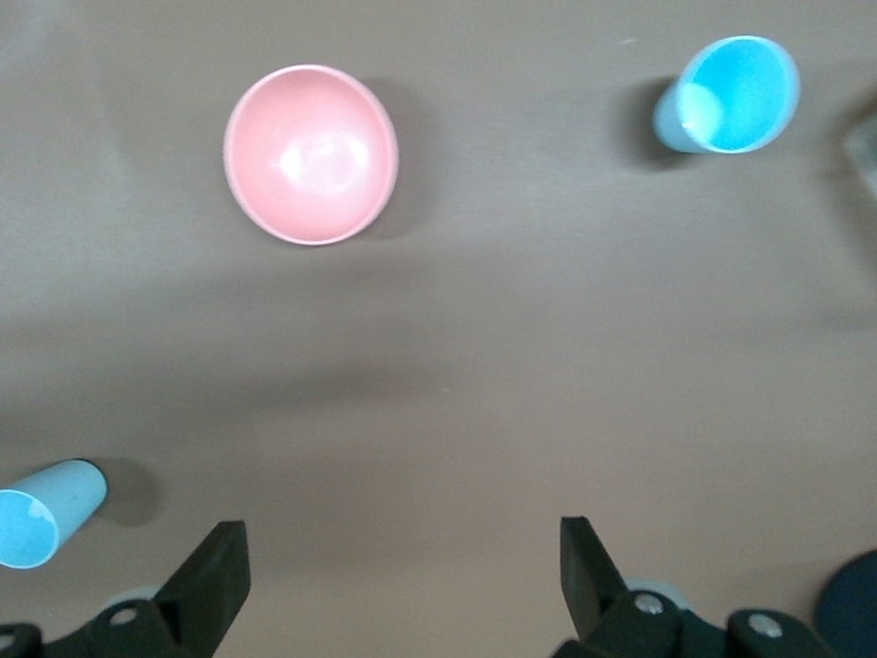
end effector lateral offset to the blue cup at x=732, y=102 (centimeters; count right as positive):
24.6
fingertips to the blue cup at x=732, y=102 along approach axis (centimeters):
28.1
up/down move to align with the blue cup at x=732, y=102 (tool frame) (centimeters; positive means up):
21.2
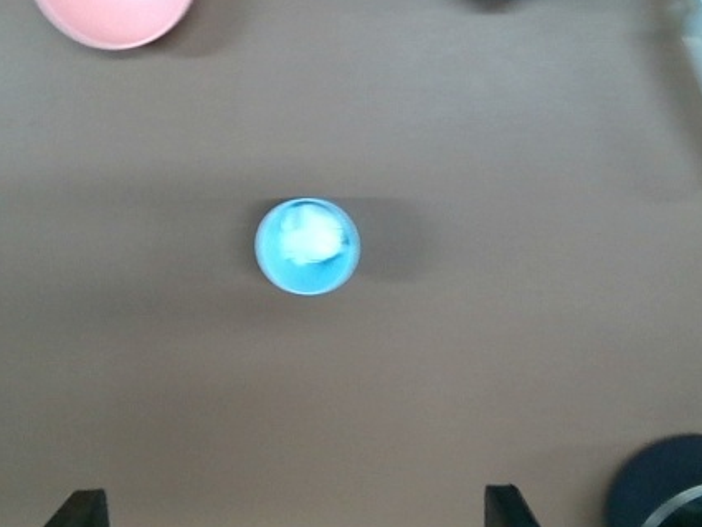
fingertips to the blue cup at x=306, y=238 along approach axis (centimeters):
41.8
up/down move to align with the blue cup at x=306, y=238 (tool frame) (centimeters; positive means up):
3.3
